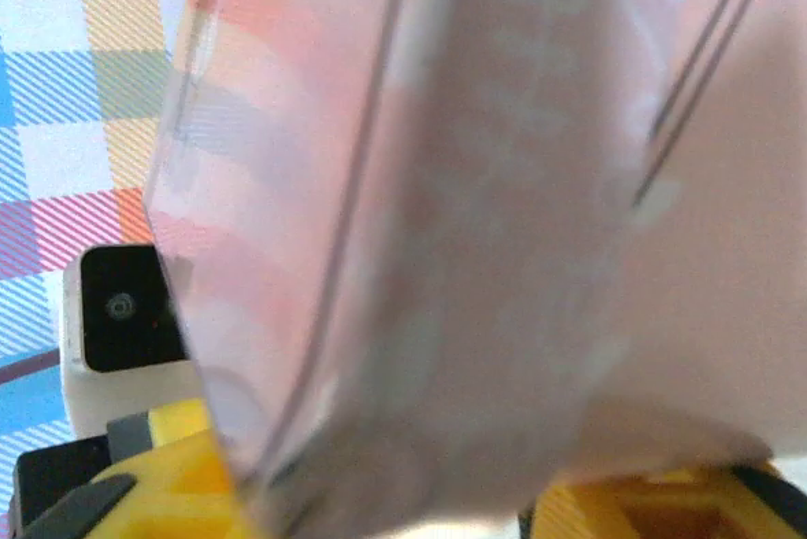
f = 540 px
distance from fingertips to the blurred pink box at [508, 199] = 1.9 in
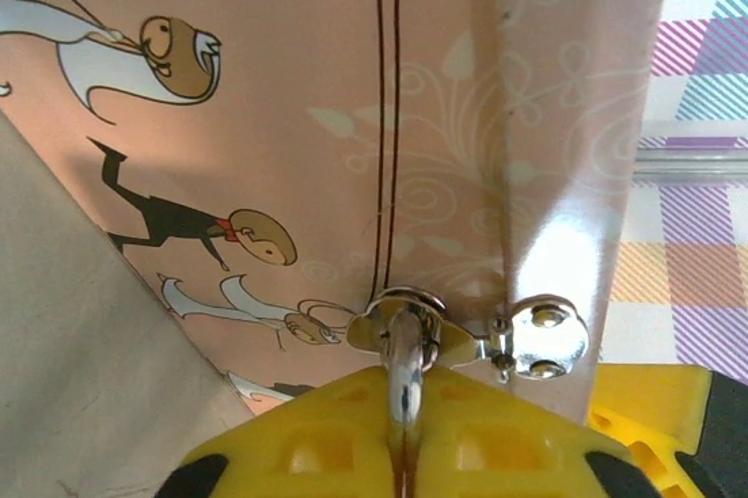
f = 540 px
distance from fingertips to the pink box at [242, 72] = 2.4 in
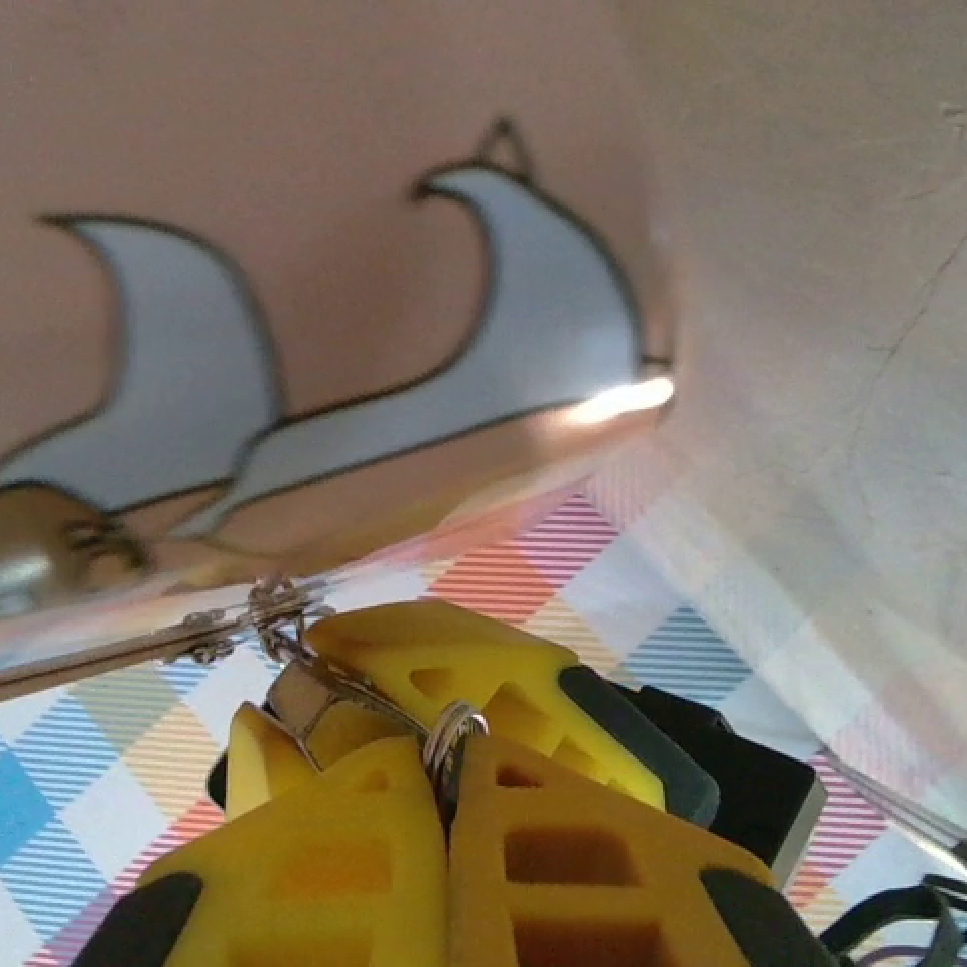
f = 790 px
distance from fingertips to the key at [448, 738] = 0.4 in
